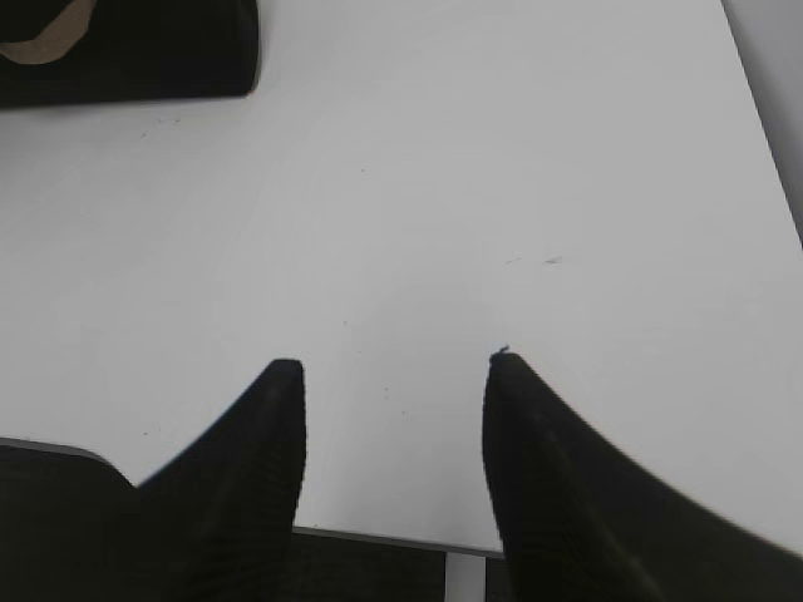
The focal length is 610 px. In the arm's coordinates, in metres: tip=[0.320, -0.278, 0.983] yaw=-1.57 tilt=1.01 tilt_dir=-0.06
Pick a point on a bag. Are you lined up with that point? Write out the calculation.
Bag: pixel (151, 52)
Going straight down, the gripper lands at: (356, 570)
Offset right in the image: about -0.146 m
Offset up in the image: about 0.318 m
Image right, in the arm's axes = (cos(yaw), sin(yaw)) = (cos(-1.57), sin(-1.57)) = (0.001, -1.000)
Image up, in the arm's axes = (-sin(yaw), cos(yaw)) = (1.000, 0.001)
Move = offset right * image right + offset up * image up = -0.146 * (0.001, -1.000) + 0.318 * (1.000, 0.001) = (0.318, 0.146) m
Goal = tip + move = (0.320, -0.278) + (0.318, 0.146) = (0.638, -0.132) m
Length of the move = sqrt(0.318^2 + 0.146^2) = 0.350 m
Lined up (within 0.02 m)? 0.350 >= 0.02, so no
